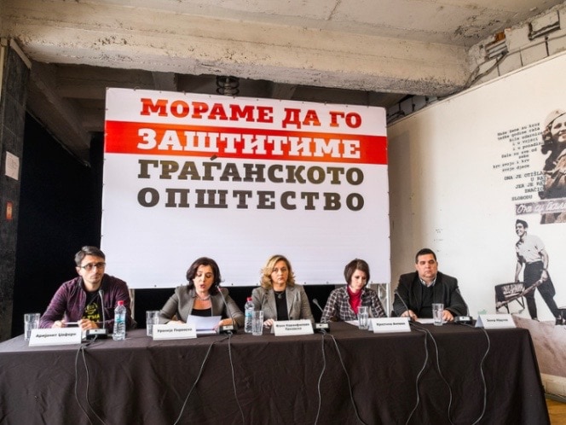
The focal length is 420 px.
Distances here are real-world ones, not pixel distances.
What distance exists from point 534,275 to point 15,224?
3373 mm

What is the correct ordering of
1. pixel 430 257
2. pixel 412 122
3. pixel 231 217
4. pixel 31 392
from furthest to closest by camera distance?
pixel 412 122 → pixel 231 217 → pixel 430 257 → pixel 31 392

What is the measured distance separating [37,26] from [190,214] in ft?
5.01

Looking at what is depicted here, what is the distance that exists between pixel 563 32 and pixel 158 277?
123 inches

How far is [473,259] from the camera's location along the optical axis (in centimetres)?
320

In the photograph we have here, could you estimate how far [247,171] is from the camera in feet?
10.2

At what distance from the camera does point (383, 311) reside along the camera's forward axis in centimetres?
260

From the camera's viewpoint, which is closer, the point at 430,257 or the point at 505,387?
the point at 505,387

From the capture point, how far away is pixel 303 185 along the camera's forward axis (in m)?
3.21

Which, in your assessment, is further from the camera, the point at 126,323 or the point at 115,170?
the point at 115,170

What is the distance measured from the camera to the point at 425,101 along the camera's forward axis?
3.85 meters

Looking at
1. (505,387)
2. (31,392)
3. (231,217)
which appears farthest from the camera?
(231,217)

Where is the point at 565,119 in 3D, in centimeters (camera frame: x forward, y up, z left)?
(265, 58, -178)

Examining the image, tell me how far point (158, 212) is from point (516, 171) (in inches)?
98.6

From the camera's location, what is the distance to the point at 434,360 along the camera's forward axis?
1.79 m

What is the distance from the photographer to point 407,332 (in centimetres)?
186

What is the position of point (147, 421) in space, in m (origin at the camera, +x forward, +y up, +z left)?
(1.56, -0.77, 0.50)

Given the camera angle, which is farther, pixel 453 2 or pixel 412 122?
pixel 412 122

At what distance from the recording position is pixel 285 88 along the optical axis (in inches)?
160

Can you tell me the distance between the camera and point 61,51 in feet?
9.03

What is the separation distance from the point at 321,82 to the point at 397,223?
1.51 meters

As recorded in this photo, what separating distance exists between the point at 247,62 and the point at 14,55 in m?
1.48

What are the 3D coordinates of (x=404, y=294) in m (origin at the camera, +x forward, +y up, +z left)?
(2.65, -0.52, -0.76)
